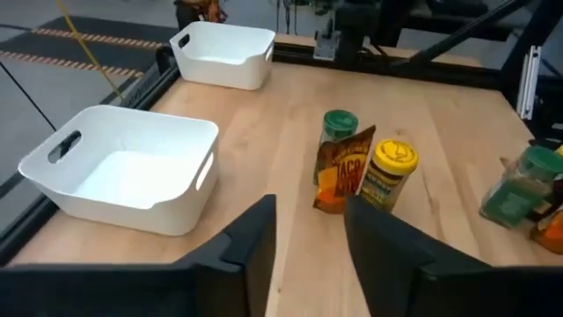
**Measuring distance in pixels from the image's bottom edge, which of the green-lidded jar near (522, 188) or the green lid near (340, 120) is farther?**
The green lid

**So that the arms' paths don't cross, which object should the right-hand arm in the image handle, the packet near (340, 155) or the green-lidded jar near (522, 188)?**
The green-lidded jar

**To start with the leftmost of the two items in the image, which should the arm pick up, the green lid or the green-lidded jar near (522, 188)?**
The green lid

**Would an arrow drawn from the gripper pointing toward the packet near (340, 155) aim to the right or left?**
Right

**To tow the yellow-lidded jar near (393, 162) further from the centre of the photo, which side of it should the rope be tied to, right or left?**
Right

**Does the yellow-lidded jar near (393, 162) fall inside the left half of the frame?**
No

